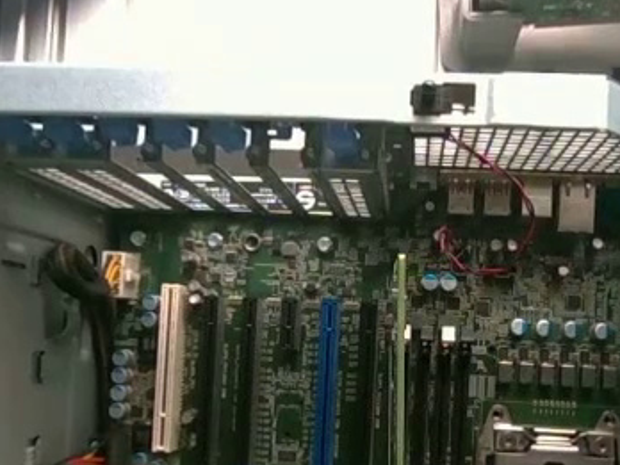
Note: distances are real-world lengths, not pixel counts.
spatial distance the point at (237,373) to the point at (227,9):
20.6 cm
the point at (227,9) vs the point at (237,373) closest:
the point at (237,373)
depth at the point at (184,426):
36.6 cm
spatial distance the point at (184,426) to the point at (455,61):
24.6 cm
